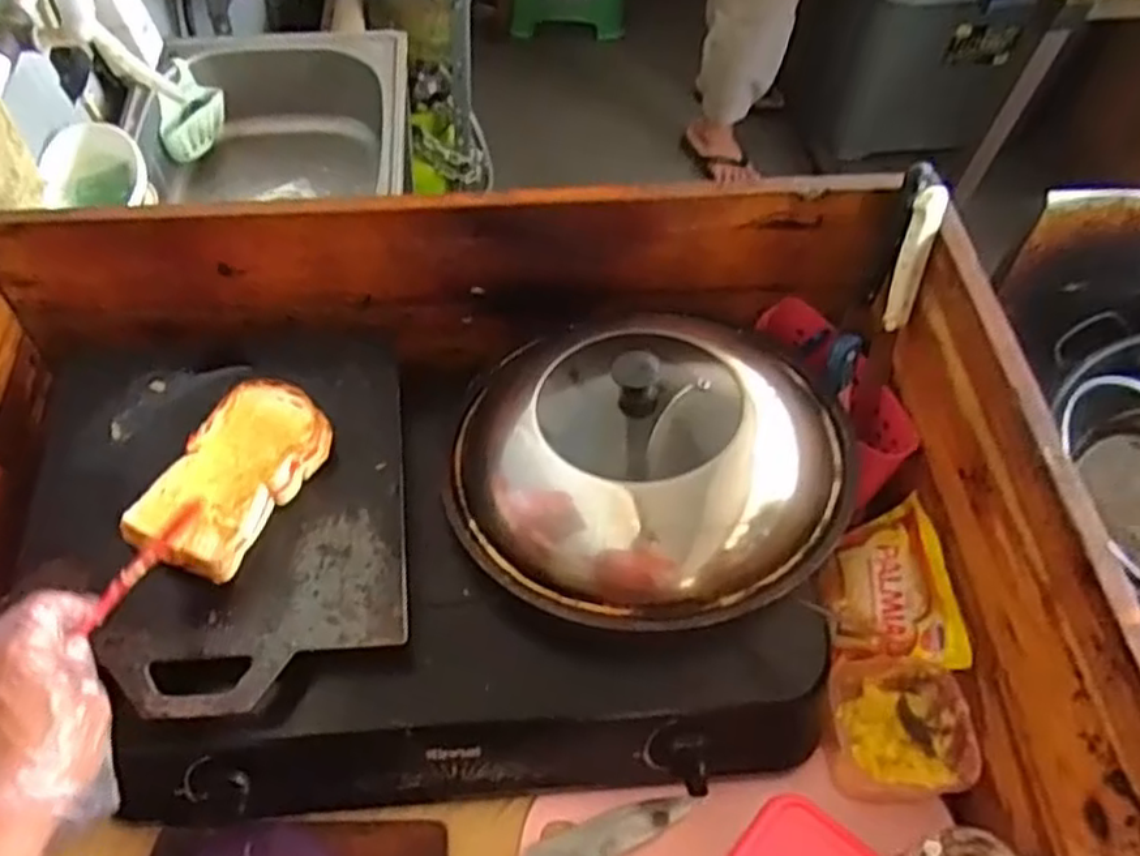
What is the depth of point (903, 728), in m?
0.655
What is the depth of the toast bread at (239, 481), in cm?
67.7
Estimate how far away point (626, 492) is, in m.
0.628
